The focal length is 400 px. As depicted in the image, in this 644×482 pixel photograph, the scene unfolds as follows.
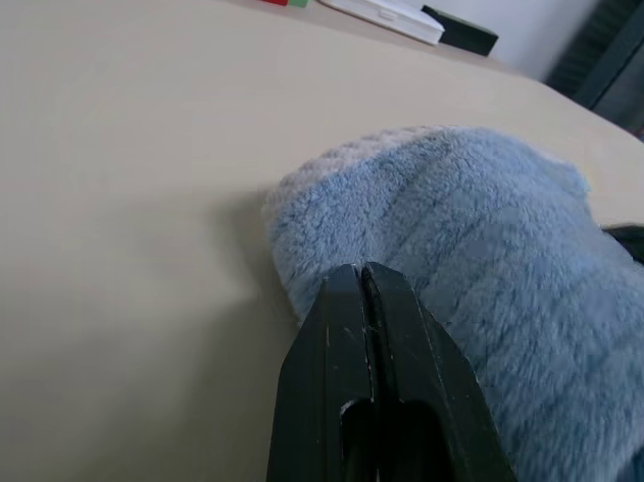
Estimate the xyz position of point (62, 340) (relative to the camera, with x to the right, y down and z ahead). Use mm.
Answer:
(-51, 20, 77)

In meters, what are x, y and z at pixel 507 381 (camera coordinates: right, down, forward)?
(0.034, 0.026, 0.073)

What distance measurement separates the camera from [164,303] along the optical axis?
0.300ft

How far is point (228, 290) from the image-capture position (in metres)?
0.099

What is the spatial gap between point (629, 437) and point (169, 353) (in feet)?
0.272

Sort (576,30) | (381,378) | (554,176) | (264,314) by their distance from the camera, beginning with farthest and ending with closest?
(576,30) → (554,176) → (264,314) → (381,378)

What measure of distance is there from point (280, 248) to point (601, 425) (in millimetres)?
76

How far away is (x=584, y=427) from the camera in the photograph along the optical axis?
0.210 feet

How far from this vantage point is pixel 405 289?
0.083 m

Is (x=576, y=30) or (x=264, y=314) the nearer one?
(x=264, y=314)

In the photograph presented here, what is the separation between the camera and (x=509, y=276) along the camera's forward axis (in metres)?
0.085

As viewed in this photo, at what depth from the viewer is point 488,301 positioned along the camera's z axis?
0.083 metres

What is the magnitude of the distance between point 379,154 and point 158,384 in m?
0.081

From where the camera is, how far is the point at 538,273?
8.3 cm

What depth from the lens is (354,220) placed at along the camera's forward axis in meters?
0.107

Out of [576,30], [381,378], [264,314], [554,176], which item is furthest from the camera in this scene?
[576,30]

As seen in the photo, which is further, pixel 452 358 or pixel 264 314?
pixel 264 314

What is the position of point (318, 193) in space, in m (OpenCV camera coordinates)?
(-0.001, -0.013, 0.108)

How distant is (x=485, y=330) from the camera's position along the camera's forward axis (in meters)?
0.080

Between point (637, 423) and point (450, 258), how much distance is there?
46 mm

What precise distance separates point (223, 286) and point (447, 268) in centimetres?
5.5

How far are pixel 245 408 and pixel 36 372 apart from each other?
0.038 m

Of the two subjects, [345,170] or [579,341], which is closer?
[579,341]
